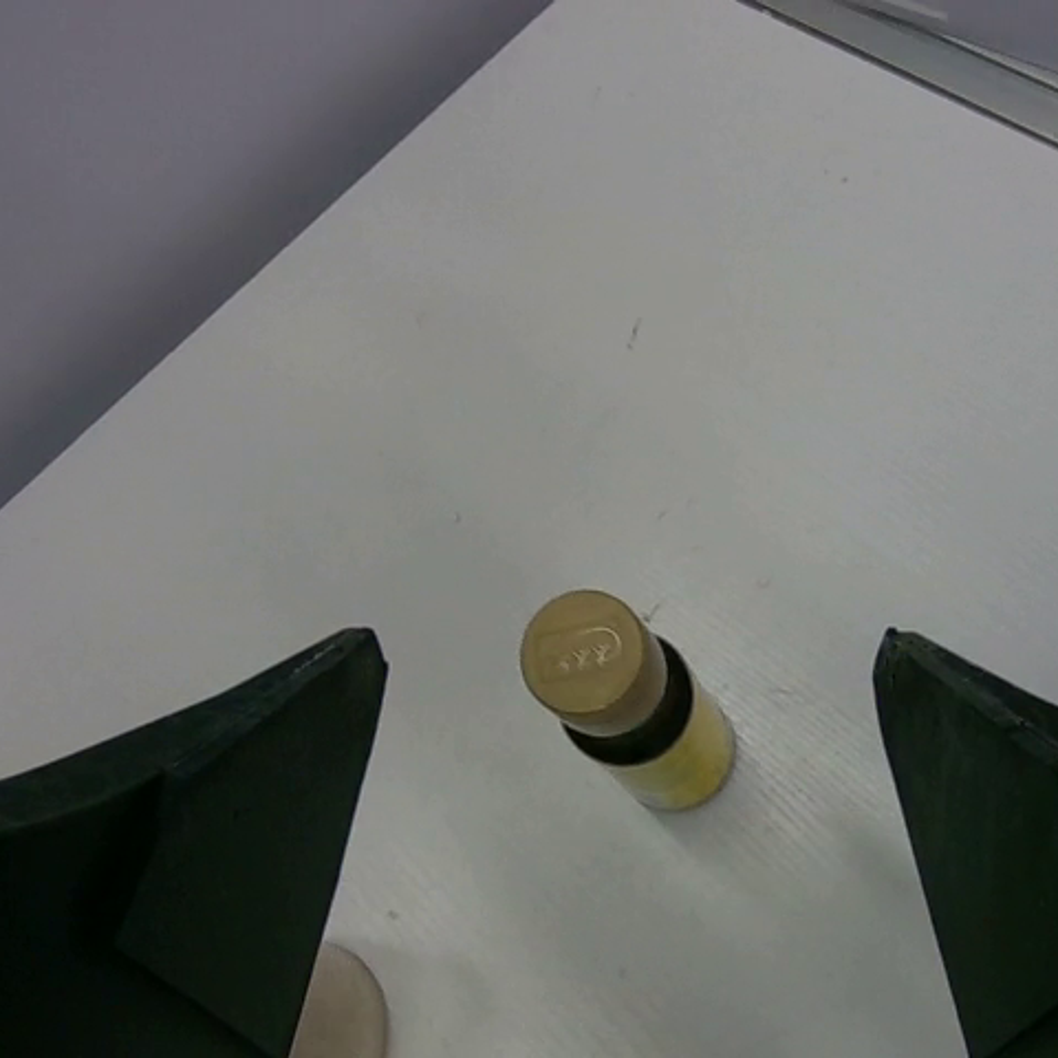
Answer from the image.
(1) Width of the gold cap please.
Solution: Approx. 3.3 cm
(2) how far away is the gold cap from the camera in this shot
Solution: Approx. 18.2 cm
